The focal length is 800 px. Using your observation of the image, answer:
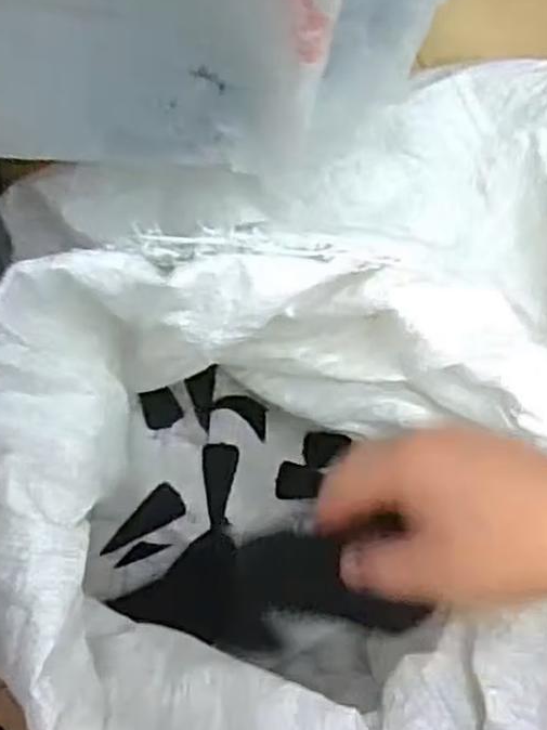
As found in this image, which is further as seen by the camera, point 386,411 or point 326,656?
point 326,656

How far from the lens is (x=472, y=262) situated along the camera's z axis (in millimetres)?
520

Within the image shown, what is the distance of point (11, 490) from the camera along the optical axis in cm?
32.4

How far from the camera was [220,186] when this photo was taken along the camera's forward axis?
520 millimetres

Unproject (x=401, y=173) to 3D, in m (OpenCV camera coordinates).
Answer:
(0.084, -0.122, 0.529)

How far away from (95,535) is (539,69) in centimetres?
40.3

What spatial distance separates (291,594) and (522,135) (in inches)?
12.75

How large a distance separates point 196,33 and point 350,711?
1.008ft

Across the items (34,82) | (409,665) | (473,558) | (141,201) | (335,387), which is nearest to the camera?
(473,558)

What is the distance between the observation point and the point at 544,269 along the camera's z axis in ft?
1.63

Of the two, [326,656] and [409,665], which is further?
[326,656]

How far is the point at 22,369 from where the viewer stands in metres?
0.35

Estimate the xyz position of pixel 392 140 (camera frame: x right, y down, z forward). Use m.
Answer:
(0.078, -0.143, 0.527)

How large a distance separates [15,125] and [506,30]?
0.38m

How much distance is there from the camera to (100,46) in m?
0.33

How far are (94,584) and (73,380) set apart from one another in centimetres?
20.5

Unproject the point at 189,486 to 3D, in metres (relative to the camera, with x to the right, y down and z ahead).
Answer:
(-0.055, 0.082, 0.529)

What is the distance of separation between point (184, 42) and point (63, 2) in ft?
0.20

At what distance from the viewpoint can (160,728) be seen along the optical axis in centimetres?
36.4

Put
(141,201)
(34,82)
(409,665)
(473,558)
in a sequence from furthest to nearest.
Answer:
(141,201) > (409,665) > (34,82) > (473,558)

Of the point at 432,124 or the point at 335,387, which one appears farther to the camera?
the point at 432,124

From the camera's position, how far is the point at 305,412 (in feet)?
1.45

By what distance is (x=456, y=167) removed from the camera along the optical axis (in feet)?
1.71
